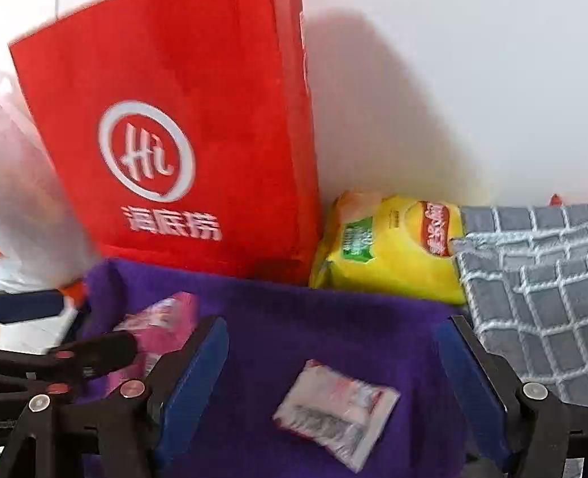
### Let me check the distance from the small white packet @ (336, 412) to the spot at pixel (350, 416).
around 0.4 in

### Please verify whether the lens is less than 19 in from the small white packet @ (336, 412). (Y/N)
Y

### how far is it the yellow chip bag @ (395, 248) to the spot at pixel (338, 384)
around 5.0 in

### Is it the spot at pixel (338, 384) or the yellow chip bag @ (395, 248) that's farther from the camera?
the yellow chip bag @ (395, 248)

